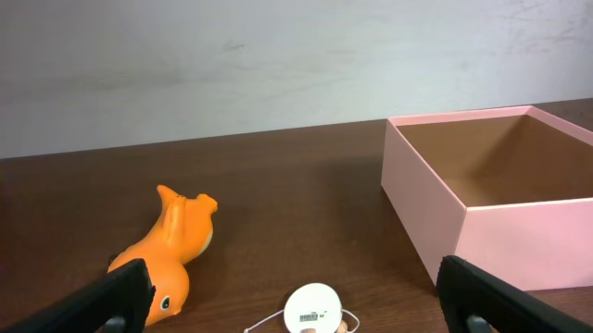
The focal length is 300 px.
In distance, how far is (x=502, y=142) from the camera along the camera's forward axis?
401mm

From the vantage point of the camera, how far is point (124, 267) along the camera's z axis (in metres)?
0.084

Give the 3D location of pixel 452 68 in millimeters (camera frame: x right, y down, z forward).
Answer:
(311, -198, 602)

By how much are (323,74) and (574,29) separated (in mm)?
504

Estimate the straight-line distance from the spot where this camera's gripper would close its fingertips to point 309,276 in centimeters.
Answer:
22.1

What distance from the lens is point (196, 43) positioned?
1.743 feet

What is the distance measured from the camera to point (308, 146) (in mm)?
552

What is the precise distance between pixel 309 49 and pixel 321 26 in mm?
45

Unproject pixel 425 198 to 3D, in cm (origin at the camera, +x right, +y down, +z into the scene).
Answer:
(12.2, 3.0, 28.6)

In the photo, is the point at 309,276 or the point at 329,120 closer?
the point at 309,276

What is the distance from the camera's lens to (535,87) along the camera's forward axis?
0.639m

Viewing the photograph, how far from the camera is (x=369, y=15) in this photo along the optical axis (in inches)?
21.19

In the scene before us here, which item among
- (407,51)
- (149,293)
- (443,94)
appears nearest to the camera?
(149,293)

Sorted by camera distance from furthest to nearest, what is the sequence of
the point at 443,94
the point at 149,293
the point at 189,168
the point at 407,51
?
1. the point at 443,94
2. the point at 407,51
3. the point at 189,168
4. the point at 149,293

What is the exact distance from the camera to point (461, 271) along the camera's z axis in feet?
0.271

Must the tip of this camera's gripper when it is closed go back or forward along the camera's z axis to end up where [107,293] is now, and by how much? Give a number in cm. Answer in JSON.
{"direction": "back", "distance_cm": 2.1}

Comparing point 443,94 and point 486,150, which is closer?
point 486,150

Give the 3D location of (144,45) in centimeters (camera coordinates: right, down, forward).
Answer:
(-27.0, -21.3, 52.3)

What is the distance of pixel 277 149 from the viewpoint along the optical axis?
1.801 ft

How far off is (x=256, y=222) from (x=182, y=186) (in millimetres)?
156

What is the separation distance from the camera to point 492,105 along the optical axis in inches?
25.61

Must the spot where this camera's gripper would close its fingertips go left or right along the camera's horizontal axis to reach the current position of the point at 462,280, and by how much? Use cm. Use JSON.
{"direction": "right", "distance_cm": 4.6}

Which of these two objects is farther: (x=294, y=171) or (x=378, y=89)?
(x=378, y=89)

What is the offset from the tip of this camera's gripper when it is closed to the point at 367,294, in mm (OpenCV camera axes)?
(66, 85, 184)

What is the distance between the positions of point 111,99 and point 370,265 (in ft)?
1.782

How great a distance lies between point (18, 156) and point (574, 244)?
2.826 feet

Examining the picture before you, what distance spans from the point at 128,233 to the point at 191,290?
140 millimetres
